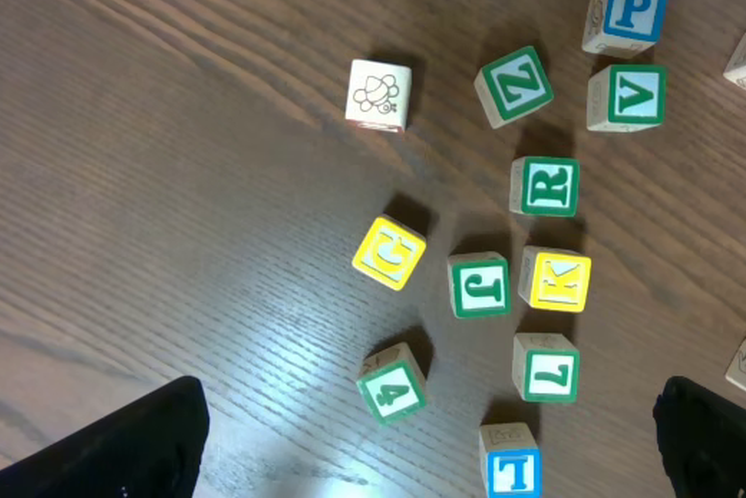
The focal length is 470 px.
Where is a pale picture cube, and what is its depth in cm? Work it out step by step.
Position in the image: (382, 81)
Edge pixels: (374, 128), (383, 64)
Span in pixels = √((383 - 374)² + (128 - 64)²) = 65 px
True span ≈ 3.2 cm
Depth = focal length · true span / span in pixels = 470 · 3.2 / 65 = 23.1 cm
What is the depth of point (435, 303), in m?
0.279
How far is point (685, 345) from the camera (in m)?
0.286
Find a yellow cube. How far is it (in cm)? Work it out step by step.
Position in the image: (390, 251)
Edge pixels: (374, 279), (404, 228)
Span in pixels = √((404 - 374)² + (279 - 228)²) = 59 px
True span ≈ 3.1 cm
Depth = focal length · true span / span in pixels = 470 · 3.1 / 59 = 24.7 cm
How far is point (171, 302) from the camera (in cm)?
27.4
